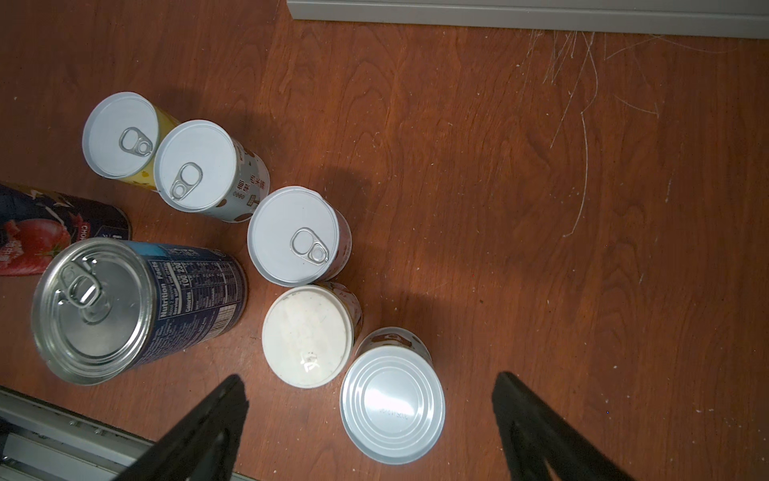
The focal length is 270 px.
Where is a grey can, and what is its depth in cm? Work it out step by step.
Location: (393, 405)
Opposite edges: (341, 415), (438, 379)
Span in pixels = √((438 - 341)² + (415 - 379)²) = 103 px
Real span ≈ 7.4 cm
Distance = focal length · real span / span in pixels = 270 · 7.4 / 103 = 19.4 cm
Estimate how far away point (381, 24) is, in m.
0.29
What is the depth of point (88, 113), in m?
0.32
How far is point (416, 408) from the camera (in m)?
0.19
